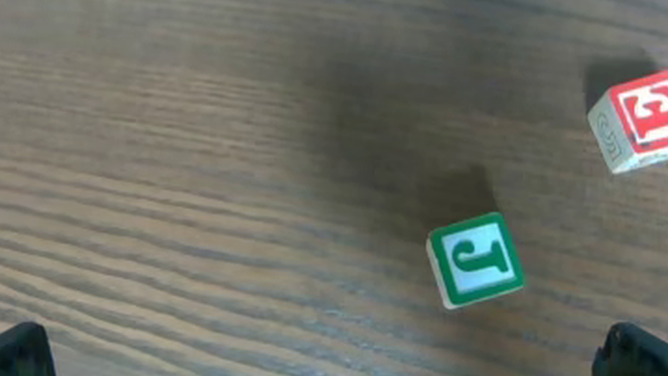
Guess how far the surface at (101, 116) is from the lens.
30.1 cm

What's the range from the camera to the surface at (13, 133)?
30.5 cm

Compute the depth of the surface at (60, 229) in camera coordinates.
29.0 cm

Depth of the surface at (360, 32) from the viewer?
29.7 cm

